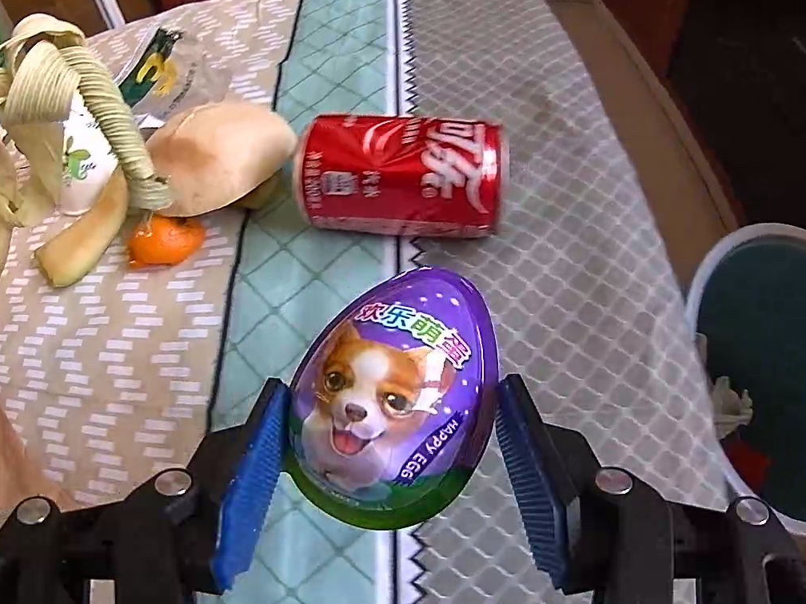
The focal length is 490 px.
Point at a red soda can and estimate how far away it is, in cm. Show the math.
Pixel: (402, 176)
Edge pixels: (294, 169), (502, 182)
Apparent size = sqrt((502 - 294)^2 + (182 - 169)^2) = 208 px
Real size ≈ 9.3 cm
Distance = focal length * real size / apparent size = 490 * 9.3 / 208 = 21.9 cm
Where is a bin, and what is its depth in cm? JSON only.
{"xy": [802, 368], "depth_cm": 33.5}
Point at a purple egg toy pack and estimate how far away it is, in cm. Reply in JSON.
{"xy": [394, 392], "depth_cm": 10.2}
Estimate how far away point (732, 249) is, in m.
0.29
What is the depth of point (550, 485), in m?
0.07
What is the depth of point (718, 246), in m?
0.29
